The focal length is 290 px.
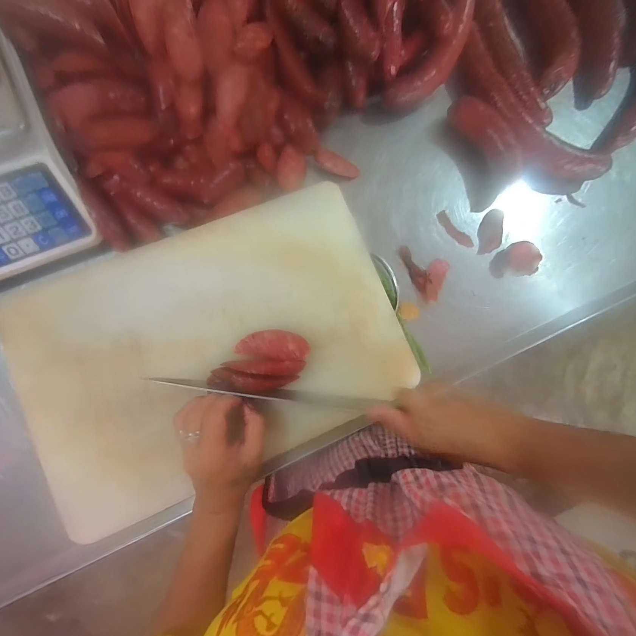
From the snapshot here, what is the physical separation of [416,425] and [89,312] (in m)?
0.38

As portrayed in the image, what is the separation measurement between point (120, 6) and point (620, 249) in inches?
27.98

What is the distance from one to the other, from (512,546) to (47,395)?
441 mm

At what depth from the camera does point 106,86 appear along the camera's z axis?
0.32m

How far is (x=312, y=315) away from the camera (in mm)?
359

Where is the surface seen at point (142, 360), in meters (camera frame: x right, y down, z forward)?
(-0.206, 0.050, 0.338)

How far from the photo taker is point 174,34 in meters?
0.31

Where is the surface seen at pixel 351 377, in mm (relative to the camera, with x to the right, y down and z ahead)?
(40, 72, 349)

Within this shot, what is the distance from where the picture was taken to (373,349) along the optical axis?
1.168 feet

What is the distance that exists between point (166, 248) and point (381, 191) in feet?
0.99

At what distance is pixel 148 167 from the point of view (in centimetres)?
34.9

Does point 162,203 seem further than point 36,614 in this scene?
No

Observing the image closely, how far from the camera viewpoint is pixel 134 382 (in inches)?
13.24

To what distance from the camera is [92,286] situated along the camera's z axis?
0.34 metres

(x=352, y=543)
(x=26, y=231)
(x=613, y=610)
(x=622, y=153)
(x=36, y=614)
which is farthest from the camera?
(x=36, y=614)

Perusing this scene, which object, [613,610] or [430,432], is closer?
[613,610]

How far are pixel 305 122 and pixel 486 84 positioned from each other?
0.879 ft

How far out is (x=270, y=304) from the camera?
1.170ft

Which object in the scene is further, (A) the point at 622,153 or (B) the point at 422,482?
(A) the point at 622,153

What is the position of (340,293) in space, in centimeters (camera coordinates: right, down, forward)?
(2.9, -3.0, 36.2)

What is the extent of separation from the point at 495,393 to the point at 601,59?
127.8 centimetres

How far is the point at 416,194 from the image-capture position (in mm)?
419

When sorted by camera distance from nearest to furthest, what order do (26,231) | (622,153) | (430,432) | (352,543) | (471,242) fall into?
(352,543)
(430,432)
(26,231)
(471,242)
(622,153)
